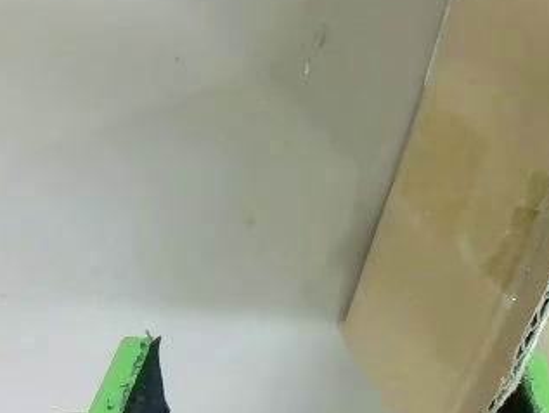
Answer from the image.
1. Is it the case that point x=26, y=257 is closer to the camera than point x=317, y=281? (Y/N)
Y
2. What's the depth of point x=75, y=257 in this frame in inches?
The z-distance from the camera to point x=75, y=257 is 10.3 inches.
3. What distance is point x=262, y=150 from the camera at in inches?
Point x=262, y=150 sits 10.9 inches from the camera.
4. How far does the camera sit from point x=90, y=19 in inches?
The estimated depth of point x=90, y=19 from the camera is 8.9 inches.
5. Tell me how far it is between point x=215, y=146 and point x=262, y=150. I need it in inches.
The estimated distance from point x=262, y=150 to point x=215, y=146 is 0.9 inches.
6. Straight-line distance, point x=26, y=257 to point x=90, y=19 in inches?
The Euclidean distance from point x=26, y=257 to point x=90, y=19 measures 4.0 inches.
